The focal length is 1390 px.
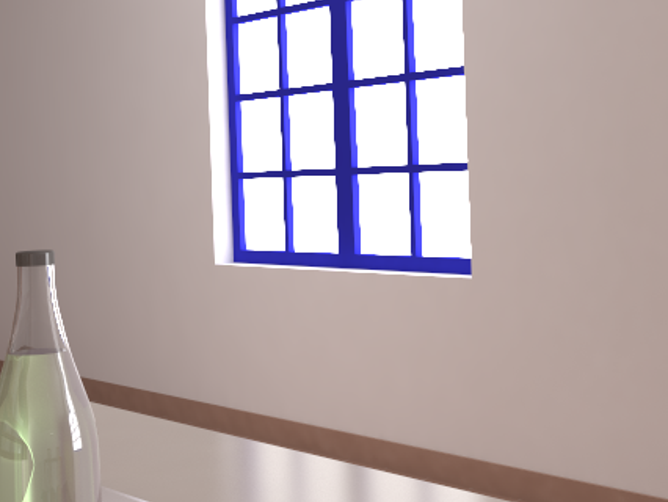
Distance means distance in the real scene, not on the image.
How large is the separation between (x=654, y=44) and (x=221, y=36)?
8.50 feet

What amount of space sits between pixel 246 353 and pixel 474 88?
1826mm

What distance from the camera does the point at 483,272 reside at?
183 inches

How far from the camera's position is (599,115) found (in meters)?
4.15

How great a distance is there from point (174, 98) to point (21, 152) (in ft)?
5.76

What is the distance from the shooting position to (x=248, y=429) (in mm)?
5924

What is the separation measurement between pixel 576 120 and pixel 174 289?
268cm

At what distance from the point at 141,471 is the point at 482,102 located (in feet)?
11.1

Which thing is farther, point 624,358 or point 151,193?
point 151,193

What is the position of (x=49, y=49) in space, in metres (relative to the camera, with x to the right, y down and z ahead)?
(-1.49, -1.06, 7.39)

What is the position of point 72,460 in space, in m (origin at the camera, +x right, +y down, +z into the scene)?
(-0.15, 0.12, 0.83)

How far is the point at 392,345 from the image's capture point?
5.08 m

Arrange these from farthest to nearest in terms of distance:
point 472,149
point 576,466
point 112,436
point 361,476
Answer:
1. point 472,149
2. point 576,466
3. point 112,436
4. point 361,476

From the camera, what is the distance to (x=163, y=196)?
644cm

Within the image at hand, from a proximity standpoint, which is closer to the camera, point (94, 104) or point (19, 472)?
point (19, 472)

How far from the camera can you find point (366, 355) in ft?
17.1

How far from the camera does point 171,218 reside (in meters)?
6.40

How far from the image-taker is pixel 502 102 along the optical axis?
14.8 ft

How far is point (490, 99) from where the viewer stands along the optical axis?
4.55 m

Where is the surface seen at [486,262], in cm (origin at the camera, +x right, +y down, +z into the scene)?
(51, 4, 462)

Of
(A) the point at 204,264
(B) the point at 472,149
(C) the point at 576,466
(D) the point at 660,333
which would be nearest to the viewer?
(D) the point at 660,333

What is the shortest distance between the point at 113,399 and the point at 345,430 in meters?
1.94

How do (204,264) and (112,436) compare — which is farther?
(204,264)
